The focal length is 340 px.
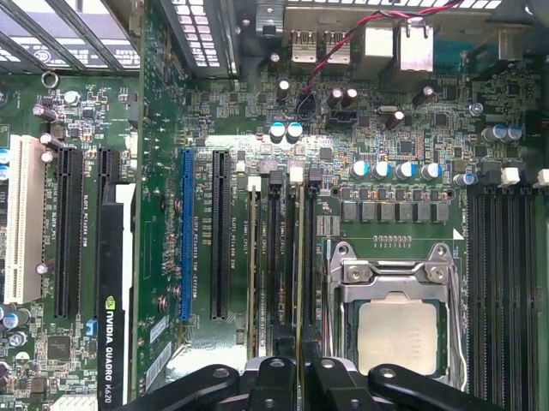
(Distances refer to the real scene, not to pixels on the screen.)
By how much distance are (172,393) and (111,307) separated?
0.040 m

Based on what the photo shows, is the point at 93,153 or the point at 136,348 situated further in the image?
the point at 93,153

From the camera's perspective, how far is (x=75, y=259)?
182 millimetres

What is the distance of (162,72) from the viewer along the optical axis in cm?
13.8

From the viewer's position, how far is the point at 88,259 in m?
0.184

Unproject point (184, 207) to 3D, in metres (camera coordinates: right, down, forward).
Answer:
(-0.046, -0.001, 0.177)

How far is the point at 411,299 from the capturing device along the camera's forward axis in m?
0.183

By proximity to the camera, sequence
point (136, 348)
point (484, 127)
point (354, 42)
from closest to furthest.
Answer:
point (136, 348) < point (354, 42) < point (484, 127)

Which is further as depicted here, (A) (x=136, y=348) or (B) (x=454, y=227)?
(B) (x=454, y=227)

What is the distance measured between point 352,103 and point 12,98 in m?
0.188

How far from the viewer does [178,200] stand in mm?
166

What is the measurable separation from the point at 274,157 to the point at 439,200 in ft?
0.319

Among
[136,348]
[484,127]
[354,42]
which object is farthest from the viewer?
[484,127]

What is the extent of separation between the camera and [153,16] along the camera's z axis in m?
0.126

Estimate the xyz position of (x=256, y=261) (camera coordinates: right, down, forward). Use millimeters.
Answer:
(-9, 28, 185)

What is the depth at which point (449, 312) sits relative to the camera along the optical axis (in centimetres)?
18.6

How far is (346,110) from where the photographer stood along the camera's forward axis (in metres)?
0.187

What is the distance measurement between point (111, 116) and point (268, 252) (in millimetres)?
115

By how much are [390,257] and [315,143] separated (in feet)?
0.251

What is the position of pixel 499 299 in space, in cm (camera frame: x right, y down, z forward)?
(12.8, 5.0, 18.9)

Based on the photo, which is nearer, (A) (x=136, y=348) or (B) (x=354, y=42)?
(A) (x=136, y=348)

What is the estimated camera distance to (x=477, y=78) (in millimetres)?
194
